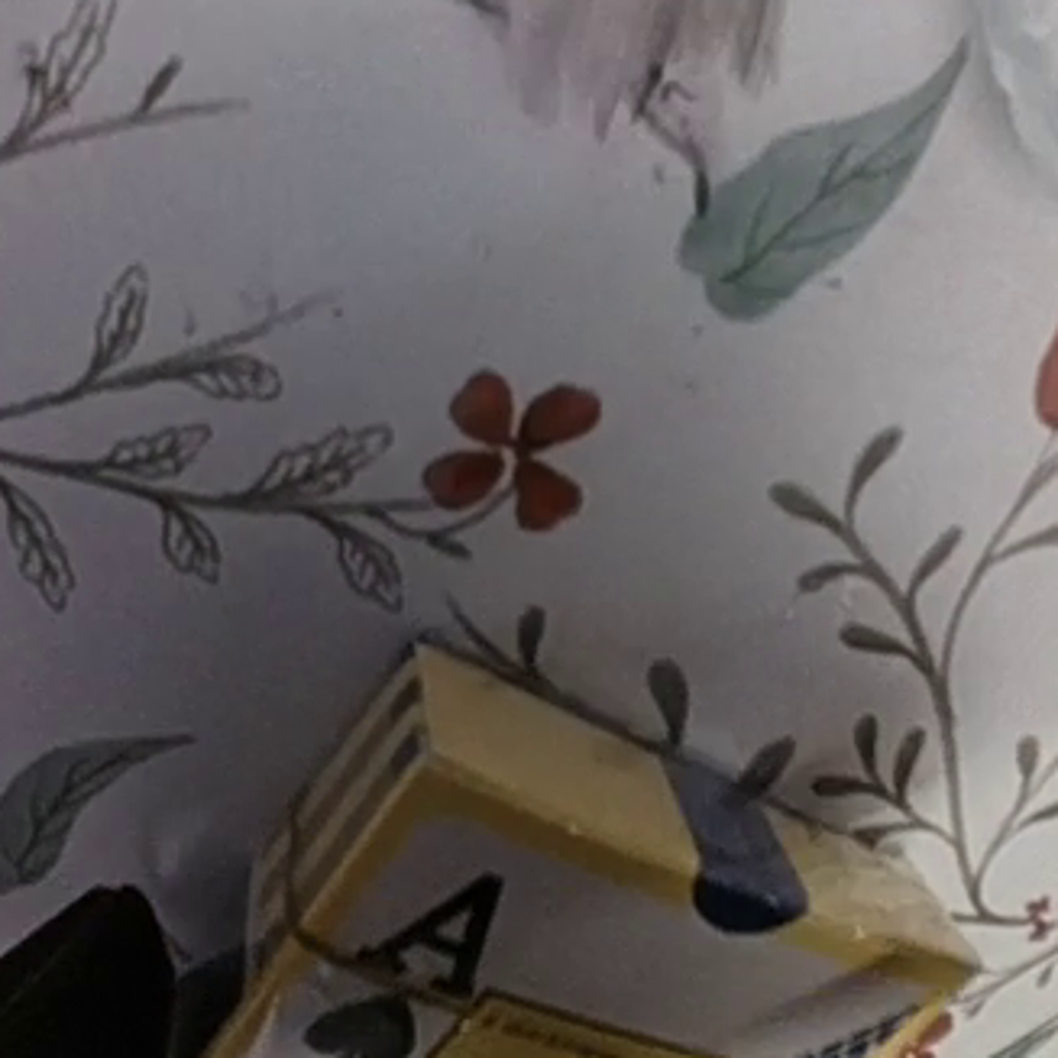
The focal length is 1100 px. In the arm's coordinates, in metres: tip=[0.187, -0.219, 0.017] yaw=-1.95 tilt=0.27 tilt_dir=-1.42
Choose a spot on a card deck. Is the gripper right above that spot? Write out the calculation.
Card deck: pixel (564, 939)
Where the gripper would land: (623, 964)
Offset right in the image ≈ -0.006 m
Offset up in the image ≈ 0.010 m
Image right, in the arm's axes = (cos(yaw), sin(yaw)) = (cos(-1.95), sin(-1.95)) = (-0.370, -0.929)
Image up, in the arm's axes = (-sin(yaw), cos(yaw)) = (0.929, -0.370)
Move = offset right · image right + offset up · image up = -0.006 · (-0.370, -0.929) + 0.010 · (0.929, -0.370) = (0.012, 0.002) m
Target = tip + move = (0.187, -0.219) + (0.012, 0.002) = (0.199, -0.217) m
Distance to move = √(0.012² + 0.002²) = 0.012 m
Lined up (within 0.02 m)? 0.012 < 0.02, so yes
